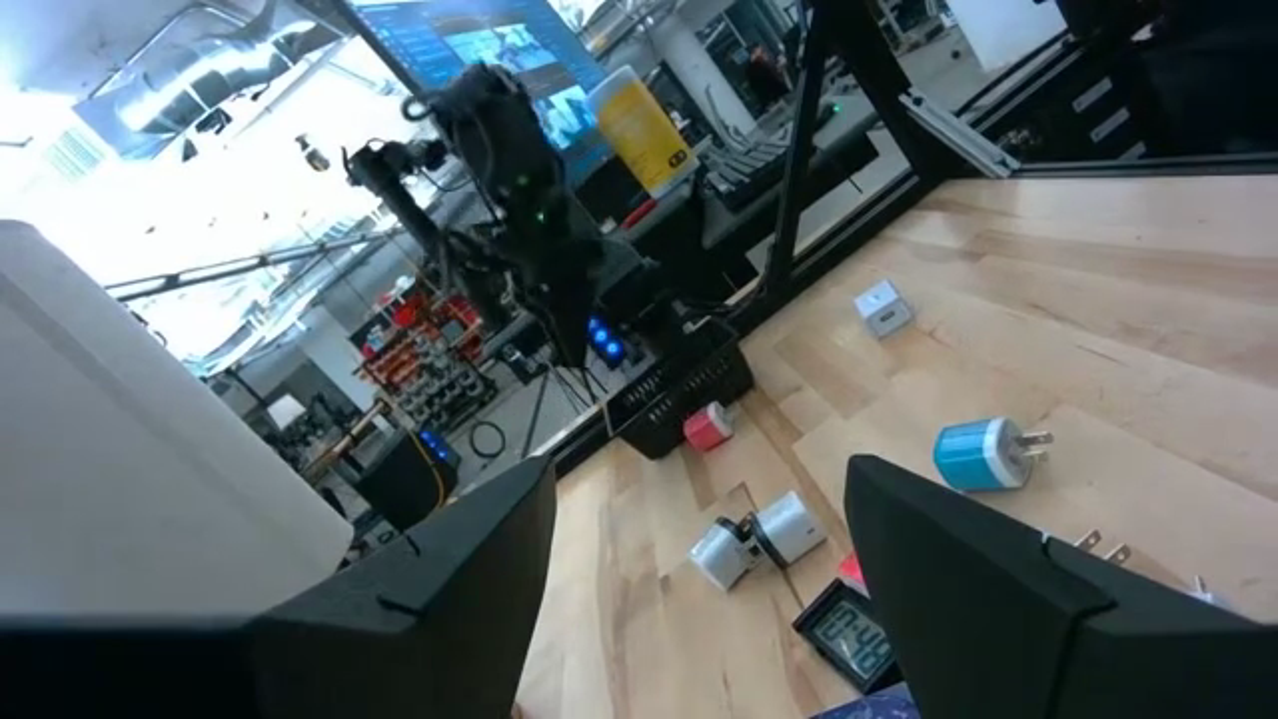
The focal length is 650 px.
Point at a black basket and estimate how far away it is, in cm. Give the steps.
Position in the image: (703, 376)
Opposite edges: (623, 438), (737, 347)
Apparent span = sqrt((737 - 623)^2 + (438 - 347)^2) = 146 px
True span: about 13.9 cm
Depth = focal length * true span / apparent span = 650 * 13.9 / 146 = 61.9 cm
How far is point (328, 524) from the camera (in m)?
0.386
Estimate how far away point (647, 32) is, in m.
3.883
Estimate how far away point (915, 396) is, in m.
0.430
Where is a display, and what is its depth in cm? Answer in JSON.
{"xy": [442, 36], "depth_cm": 103.5}
